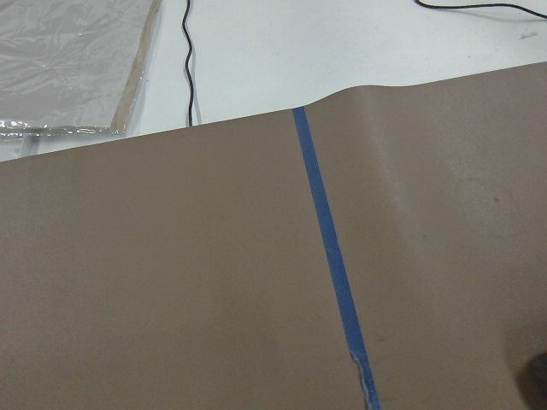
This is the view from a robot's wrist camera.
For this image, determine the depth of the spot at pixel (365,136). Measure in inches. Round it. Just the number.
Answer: 12
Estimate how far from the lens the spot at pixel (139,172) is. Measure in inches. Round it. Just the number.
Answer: 13
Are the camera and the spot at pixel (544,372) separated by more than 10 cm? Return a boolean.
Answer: True
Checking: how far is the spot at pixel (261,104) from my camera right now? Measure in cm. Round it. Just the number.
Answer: 48
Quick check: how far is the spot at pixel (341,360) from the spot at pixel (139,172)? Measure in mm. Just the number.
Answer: 209
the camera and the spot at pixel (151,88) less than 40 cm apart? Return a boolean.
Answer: False
